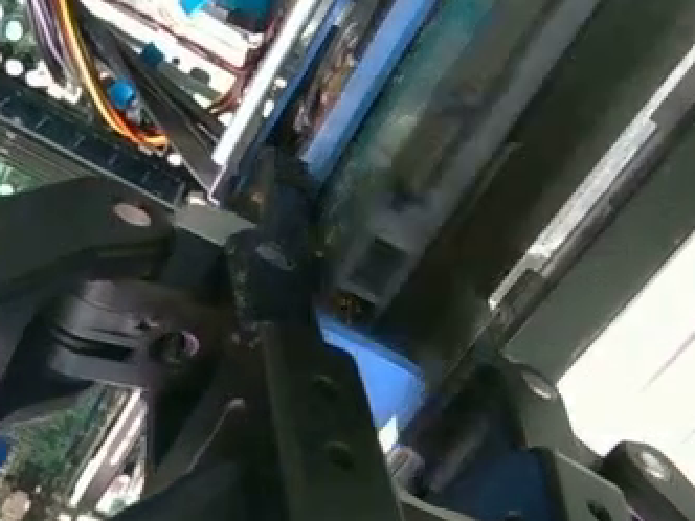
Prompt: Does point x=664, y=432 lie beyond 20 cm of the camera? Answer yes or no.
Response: Yes.

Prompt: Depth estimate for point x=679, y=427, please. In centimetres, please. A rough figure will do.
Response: 45

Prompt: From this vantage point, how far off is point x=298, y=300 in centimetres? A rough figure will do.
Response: 11

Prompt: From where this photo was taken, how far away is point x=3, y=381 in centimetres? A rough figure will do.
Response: 10

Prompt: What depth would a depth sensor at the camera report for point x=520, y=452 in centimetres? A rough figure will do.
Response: 11

